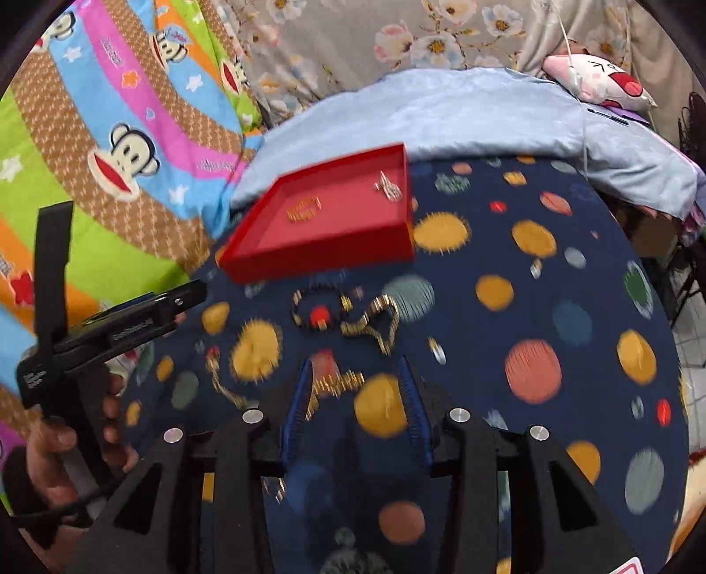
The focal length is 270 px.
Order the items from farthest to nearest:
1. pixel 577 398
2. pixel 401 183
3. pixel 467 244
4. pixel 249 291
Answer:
pixel 401 183
pixel 249 291
pixel 467 244
pixel 577 398

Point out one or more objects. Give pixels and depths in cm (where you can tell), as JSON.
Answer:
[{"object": "beaded bracelet", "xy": [318, 309]}, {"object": "tray", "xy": [318, 261], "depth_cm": 29.4}, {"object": "pink plush pillow", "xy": [599, 82]}, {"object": "floor", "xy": [692, 336]}, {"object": "short gold chain", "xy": [337, 381]}, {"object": "looped chain", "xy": [375, 322]}]

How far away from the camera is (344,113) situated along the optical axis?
756 mm

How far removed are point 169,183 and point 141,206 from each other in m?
0.12

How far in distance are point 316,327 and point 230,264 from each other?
151 millimetres

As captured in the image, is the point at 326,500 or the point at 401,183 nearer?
the point at 326,500

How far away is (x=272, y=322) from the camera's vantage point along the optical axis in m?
0.28

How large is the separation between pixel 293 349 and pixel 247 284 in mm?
144

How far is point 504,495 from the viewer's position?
0.12 metres

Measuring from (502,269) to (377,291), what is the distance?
0.12 metres

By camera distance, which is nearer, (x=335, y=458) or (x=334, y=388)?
(x=335, y=458)

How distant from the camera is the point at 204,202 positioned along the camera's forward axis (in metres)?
0.50

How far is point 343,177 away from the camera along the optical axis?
1.467ft

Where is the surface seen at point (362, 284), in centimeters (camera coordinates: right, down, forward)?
(0.8, -1.3, 27.6)

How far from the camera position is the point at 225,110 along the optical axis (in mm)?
662

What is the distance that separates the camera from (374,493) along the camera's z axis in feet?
0.49

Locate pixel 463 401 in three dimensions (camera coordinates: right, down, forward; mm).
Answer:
(76, 73, 172)

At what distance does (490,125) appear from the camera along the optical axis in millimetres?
406
